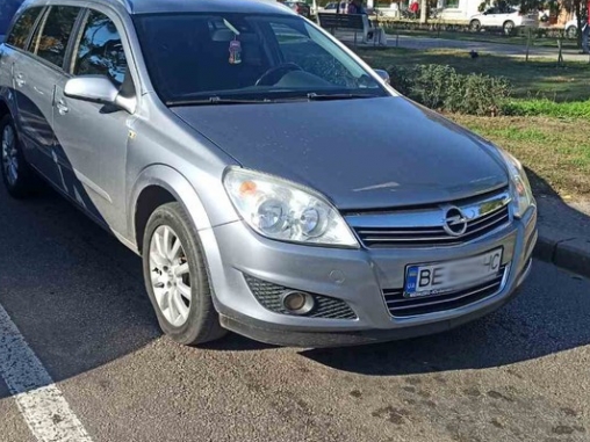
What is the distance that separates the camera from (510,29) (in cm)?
3772

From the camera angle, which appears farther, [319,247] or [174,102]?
[174,102]

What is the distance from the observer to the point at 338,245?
3.32 metres

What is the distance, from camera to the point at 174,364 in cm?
377

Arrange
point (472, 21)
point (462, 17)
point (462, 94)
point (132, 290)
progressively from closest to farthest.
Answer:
point (132, 290)
point (462, 94)
point (472, 21)
point (462, 17)

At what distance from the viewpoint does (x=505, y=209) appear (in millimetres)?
3837

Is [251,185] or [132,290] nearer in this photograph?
[251,185]

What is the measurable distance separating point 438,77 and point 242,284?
751 centimetres

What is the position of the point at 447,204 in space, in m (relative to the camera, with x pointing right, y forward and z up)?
(0.68, 3.52, 0.07)

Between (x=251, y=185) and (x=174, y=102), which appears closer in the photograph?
(x=251, y=185)

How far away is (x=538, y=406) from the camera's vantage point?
356 centimetres

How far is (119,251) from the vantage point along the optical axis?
17.4ft

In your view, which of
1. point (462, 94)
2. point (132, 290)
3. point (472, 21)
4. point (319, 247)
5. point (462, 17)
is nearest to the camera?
point (319, 247)

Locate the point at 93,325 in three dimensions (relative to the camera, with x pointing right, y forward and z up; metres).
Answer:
(-1.08, 4.16, -0.56)

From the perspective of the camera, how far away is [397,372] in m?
3.81

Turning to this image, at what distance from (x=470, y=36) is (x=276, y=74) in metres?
31.7

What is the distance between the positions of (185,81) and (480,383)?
2.22 metres

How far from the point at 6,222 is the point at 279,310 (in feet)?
10.9

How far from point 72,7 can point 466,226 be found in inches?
131

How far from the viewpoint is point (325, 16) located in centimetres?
2308

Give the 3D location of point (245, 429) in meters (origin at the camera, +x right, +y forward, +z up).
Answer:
(-0.21, 3.26, -0.87)

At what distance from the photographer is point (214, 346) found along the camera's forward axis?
3955mm

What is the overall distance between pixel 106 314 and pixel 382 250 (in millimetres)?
1754
